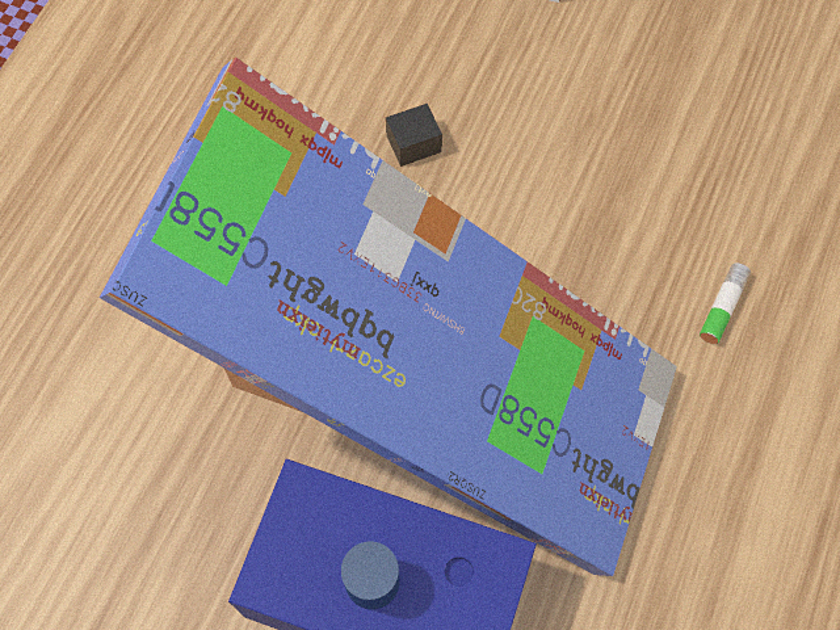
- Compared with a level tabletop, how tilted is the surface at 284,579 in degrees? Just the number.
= 0
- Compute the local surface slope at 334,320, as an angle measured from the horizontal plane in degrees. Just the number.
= 35
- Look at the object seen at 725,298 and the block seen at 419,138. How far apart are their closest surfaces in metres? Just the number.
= 0.165
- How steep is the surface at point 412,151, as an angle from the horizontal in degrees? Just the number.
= 89
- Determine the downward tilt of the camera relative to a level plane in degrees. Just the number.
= 67
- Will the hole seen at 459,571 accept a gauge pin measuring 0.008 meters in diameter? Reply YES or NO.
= YES
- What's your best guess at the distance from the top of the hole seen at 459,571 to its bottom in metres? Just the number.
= 0.004
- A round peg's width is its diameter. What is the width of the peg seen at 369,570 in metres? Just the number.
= 0.023
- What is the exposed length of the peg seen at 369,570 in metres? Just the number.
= 0.027
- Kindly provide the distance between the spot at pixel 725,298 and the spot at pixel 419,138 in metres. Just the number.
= 0.179
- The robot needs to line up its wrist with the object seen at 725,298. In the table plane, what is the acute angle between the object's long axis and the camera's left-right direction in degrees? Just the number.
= 62
